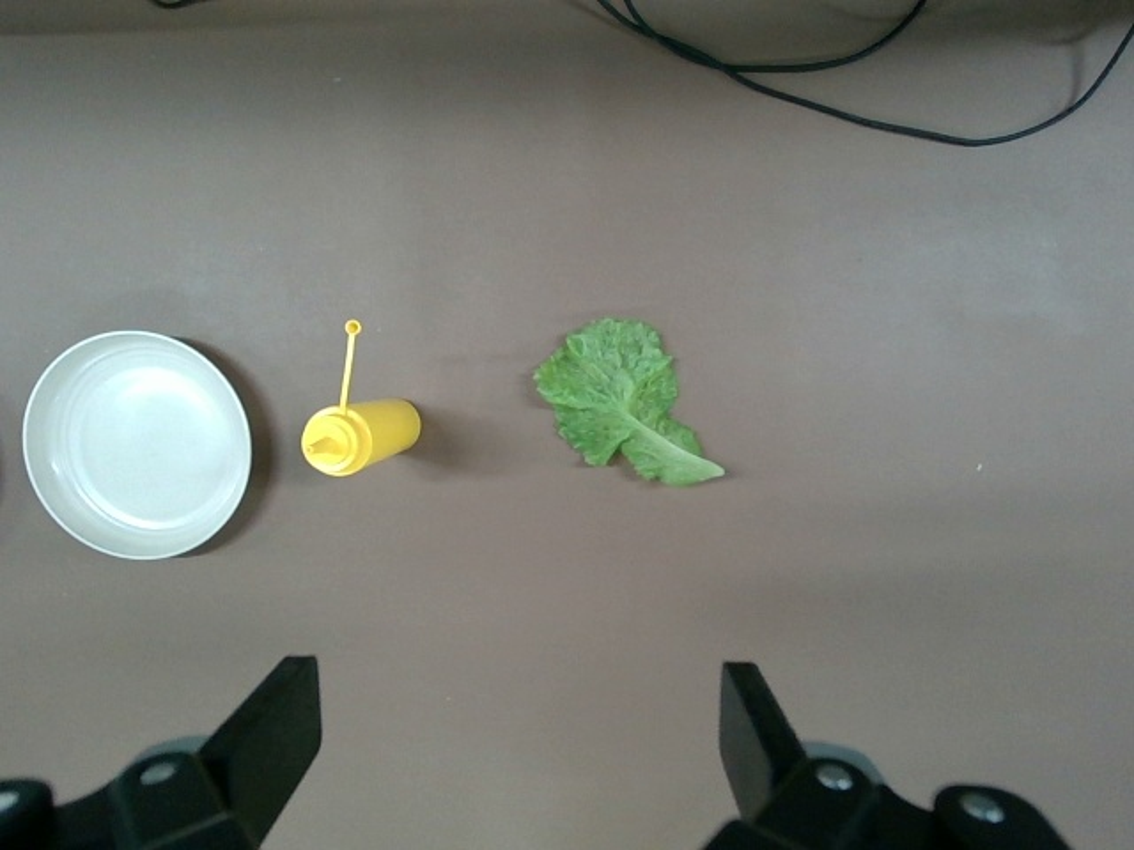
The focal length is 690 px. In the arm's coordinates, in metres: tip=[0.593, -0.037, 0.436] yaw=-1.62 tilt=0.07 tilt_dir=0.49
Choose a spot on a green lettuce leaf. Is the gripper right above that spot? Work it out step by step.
Green lettuce leaf: pixel (608, 381)
Where the gripper would land: (573, 468)
Offset right in the picture ≈ 0.030 m
Offset up in the picture ≈ 0.075 m
Picture right, in the arm's axes = (cos(yaw), sin(yaw)) = (cos(-1.62), sin(-1.62)) = (-0.049, -0.999)
Picture up, in the arm's axes = (-sin(yaw), cos(yaw)) = (0.999, -0.049)
Move = offset right × picture right + offset up × picture up = 0.030 × (-0.049, -0.999) + 0.075 × (0.999, -0.049) = (0.073, -0.034) m
Target = tip + move = (0.593, -0.037) + (0.073, -0.034) = (0.666, -0.071) m
Distance to move = √(0.073² + (-0.034)²) = 0.081 m
Lined up (within 0.02 m)? 0.081 ≥ 0.02, so no
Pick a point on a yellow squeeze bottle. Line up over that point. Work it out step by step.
Yellow squeeze bottle: pixel (348, 438)
Where the gripper would land: (573, 468)
Offset right in the picture ≈ -0.144 m
Offset up in the picture ≈ 0.038 m
Picture right, in the arm's axes = (cos(yaw), sin(yaw)) = (cos(-1.62), sin(-1.62)) = (-0.049, -0.999)
Picture up, in the arm's axes = (-sin(yaw), cos(yaw)) = (0.999, -0.049)
Move = offset right × picture right + offset up × picture up = -0.144 × (-0.049, -0.999) + 0.038 × (0.999, -0.049) = (0.045, 0.142) m
Target = tip + move = (0.593, -0.037) + (0.045, 0.142) = (0.638, 0.105) m
Distance to move = √(0.045² + 0.142²) = 0.149 m
Lined up already (within 0.02 m)? 0.149 ≥ 0.02, so no
